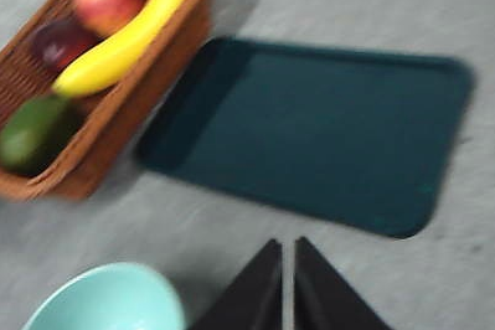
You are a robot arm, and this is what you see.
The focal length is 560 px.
Suppose a fan blew on the avocado from the side that faces the centre of the picture. Which way would it get pushed, right or left?
[1] left [2] right

1

If every pixel's x were replaced by width minus x, which side would the avocado land on, left or right?
[1] left [2] right

2

